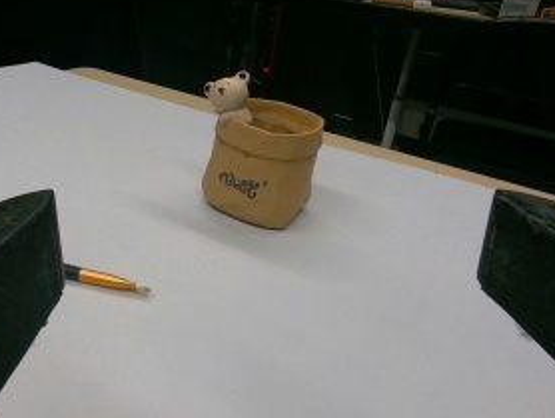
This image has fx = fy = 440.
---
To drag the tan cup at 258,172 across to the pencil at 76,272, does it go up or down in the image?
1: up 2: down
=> 2
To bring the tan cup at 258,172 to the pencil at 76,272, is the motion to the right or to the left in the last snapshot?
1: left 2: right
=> 1
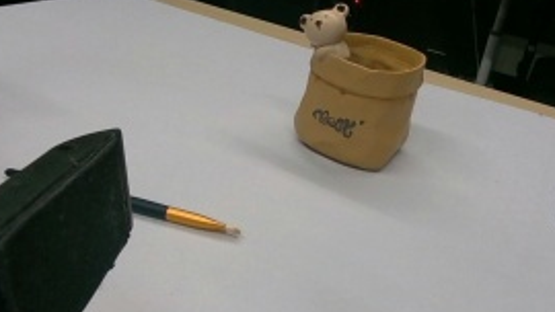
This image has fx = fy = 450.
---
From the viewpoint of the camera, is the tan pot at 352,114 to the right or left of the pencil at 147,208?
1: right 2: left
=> 1
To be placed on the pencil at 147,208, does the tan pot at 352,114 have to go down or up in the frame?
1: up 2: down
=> 2
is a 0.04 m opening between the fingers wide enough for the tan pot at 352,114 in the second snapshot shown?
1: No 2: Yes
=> 1
